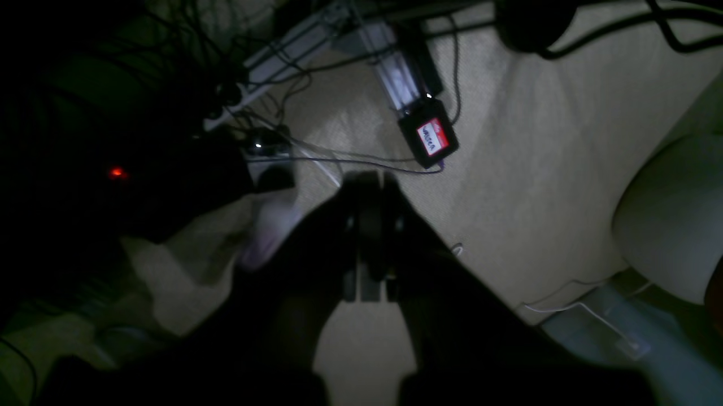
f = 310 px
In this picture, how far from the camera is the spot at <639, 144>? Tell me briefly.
About 28.6 cm from the camera.
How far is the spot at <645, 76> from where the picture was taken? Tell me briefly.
It's roughly 25.0 cm from the lens.
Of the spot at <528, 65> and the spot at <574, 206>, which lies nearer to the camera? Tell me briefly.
The spot at <528, 65> is closer.
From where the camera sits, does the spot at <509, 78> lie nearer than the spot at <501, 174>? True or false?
true
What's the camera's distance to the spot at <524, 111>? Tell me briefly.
23.7 cm, roughly.
